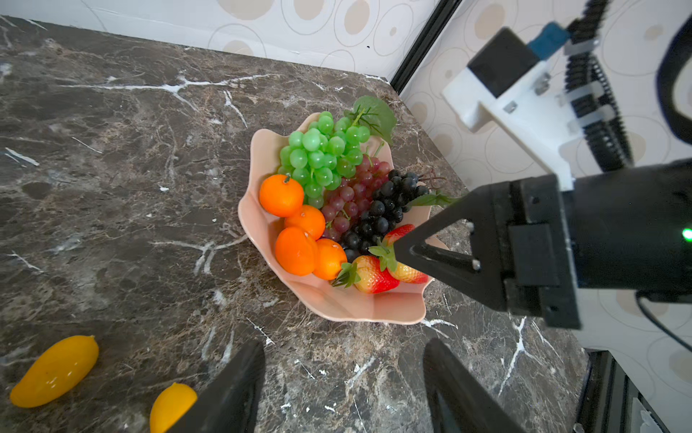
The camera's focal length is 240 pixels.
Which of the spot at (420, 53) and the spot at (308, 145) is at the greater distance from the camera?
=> the spot at (420, 53)
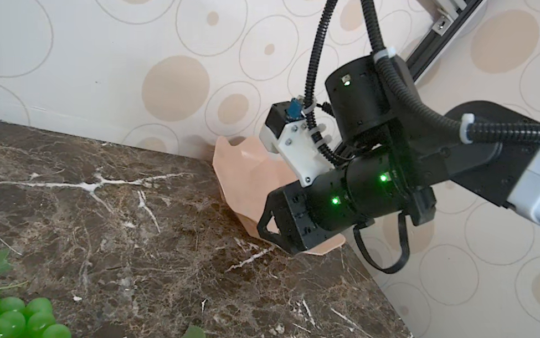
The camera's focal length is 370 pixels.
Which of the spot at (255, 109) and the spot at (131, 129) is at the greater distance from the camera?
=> the spot at (255, 109)
